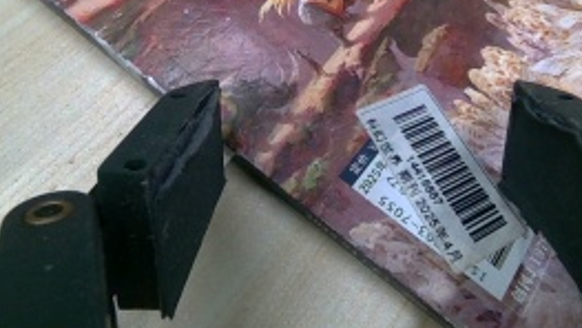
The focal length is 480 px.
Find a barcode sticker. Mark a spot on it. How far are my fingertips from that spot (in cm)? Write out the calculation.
Where the fingertips would meet: pixel (366, 125), depth ≈ 11.4 cm
Barcode sticker: pixel (448, 187), depth ≈ 10.7 cm
Forward = object depth − fingertip depth = 10.7 − 11.4 = -0.7 cm
Right of the fingertips ≈ 1.8 cm
Down from the fingertips ≈ 1.3 cm
Straight-line distance = √(forward² + right² + down²) = √((-0.7)² + 1.8² + 1.3²) = 2.3 cm
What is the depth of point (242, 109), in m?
0.11
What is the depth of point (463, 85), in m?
0.11
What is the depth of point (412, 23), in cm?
12.0
